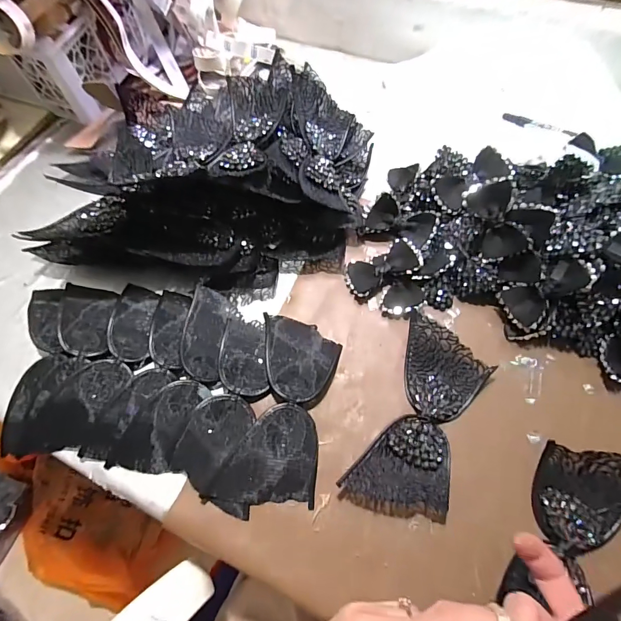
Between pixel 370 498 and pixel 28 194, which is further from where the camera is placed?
pixel 28 194

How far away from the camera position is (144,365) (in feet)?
1.395

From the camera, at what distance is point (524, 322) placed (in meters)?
0.417

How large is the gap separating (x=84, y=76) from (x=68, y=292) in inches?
15.15

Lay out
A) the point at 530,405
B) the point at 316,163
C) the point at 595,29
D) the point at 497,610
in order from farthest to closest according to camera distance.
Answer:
the point at 595,29 > the point at 316,163 > the point at 530,405 > the point at 497,610

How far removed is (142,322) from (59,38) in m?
0.446

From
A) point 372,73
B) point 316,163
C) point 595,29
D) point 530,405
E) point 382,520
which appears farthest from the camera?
point 372,73

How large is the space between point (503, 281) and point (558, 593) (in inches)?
11.92

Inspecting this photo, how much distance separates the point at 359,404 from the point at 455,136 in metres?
0.441

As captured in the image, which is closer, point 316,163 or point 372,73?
point 316,163

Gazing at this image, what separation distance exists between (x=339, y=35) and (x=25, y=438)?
2.670 ft

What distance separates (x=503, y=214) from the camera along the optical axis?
0.425 m

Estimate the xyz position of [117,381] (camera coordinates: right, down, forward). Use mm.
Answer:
(-209, 77, 408)

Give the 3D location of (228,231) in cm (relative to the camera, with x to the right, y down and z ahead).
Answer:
(-10.5, -10.1, 48.1)

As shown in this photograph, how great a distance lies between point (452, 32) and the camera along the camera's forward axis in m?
0.626

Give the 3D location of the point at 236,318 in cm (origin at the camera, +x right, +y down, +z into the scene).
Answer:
(-8.8, 0.9, 44.5)

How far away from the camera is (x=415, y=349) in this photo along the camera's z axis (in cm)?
42.8

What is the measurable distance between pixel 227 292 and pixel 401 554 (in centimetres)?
32.5

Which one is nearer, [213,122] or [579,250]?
[579,250]

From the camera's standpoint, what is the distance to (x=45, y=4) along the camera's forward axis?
50.4 centimetres

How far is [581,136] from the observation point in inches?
19.65

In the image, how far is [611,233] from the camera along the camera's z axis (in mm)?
383

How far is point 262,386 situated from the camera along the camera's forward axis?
408 mm
